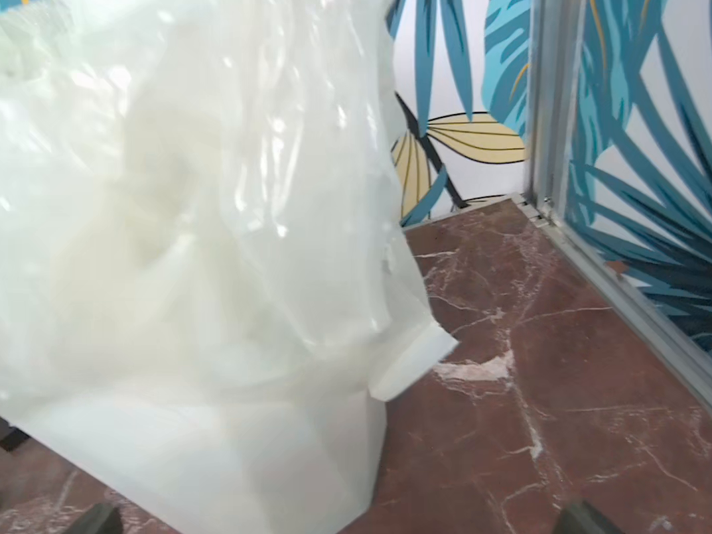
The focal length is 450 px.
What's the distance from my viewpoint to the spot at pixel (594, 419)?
31.8cm.
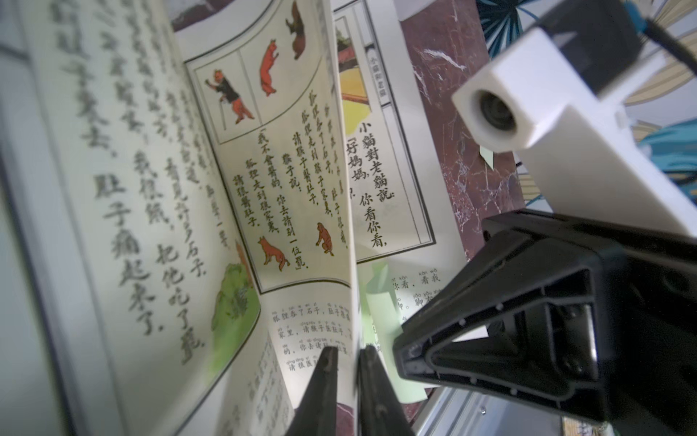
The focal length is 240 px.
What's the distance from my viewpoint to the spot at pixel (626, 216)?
9.4cm.
